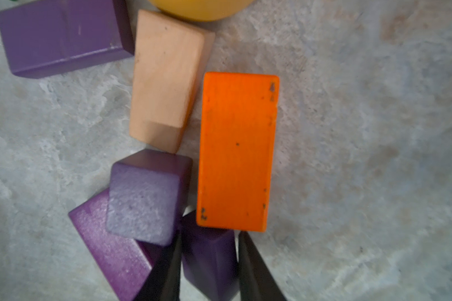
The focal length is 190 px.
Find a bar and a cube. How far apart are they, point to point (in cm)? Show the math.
Bar: at (62, 28), depth: about 8.6 cm
Cube: at (144, 198), depth: about 7.5 cm
Offset across the image: about 8.0 cm
Depth offset = 8.6 - 7.5 = 1.1 cm
Total distance = sqrt(offset across the image^2 + depth offset^2) = sqrt(8.0^2 + 1.1^2) = 8.1 cm
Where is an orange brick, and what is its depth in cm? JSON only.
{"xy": [236, 152], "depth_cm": 7.3}
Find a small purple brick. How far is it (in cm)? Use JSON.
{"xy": [208, 262], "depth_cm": 7.7}
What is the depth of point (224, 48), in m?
0.091
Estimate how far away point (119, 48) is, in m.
0.086
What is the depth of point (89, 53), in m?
0.087
